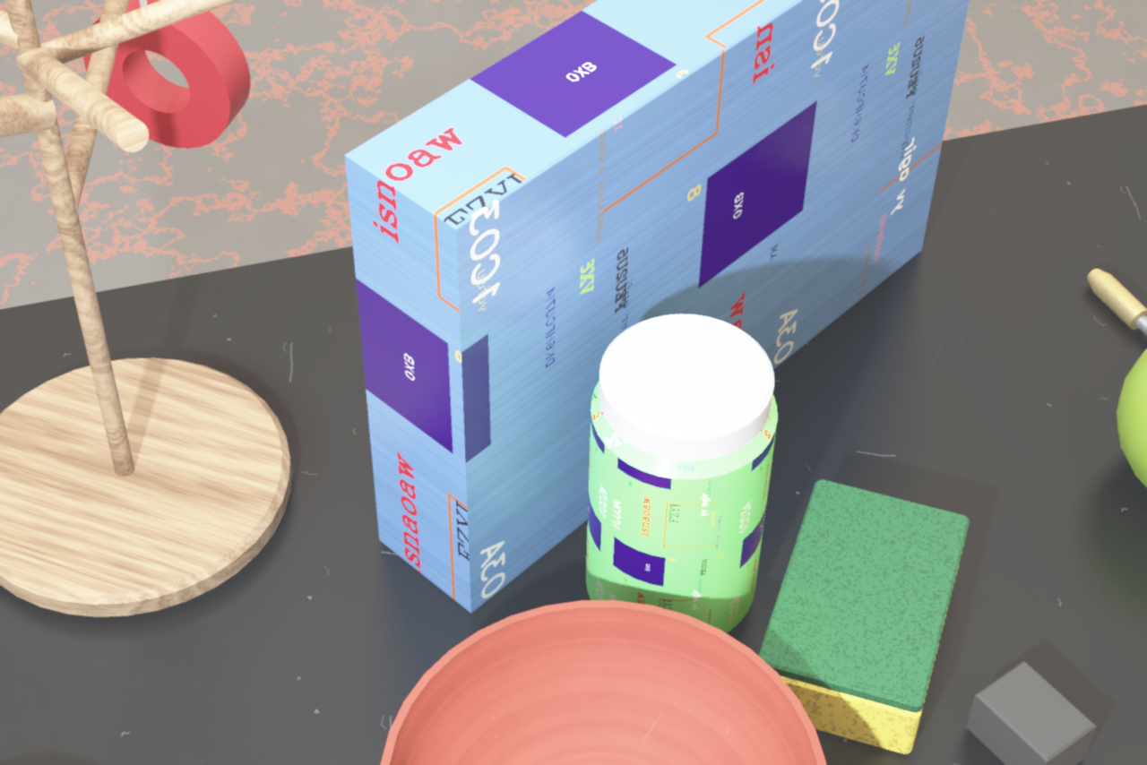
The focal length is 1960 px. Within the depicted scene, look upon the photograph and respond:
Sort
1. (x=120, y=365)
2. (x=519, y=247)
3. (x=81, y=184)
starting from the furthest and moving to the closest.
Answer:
(x=120, y=365), (x=81, y=184), (x=519, y=247)

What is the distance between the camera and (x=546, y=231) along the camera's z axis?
67.6 centimetres

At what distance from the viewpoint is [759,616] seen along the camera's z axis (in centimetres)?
78.4

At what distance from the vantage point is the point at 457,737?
0.71m

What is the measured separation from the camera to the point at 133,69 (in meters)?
0.84

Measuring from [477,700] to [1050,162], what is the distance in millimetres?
444

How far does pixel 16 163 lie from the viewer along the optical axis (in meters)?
2.22

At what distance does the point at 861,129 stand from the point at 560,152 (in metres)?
0.20

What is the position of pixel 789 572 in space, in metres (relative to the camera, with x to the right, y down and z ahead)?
(0.083, 0.073, 0.757)

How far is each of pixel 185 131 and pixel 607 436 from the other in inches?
10.37

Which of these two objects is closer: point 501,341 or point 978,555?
point 501,341

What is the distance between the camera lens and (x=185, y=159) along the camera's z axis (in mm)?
2226

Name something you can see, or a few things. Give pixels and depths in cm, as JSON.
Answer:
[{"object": "box", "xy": [617, 229], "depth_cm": 71.2}, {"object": "block", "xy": [1030, 721], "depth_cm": 72.3}]

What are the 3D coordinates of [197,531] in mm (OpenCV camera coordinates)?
(-152, 60, 792)

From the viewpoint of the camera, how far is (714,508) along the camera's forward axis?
70.7cm

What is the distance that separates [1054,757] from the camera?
71.4 cm

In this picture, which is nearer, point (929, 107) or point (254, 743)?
point (254, 743)

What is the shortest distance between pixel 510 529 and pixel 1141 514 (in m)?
0.27
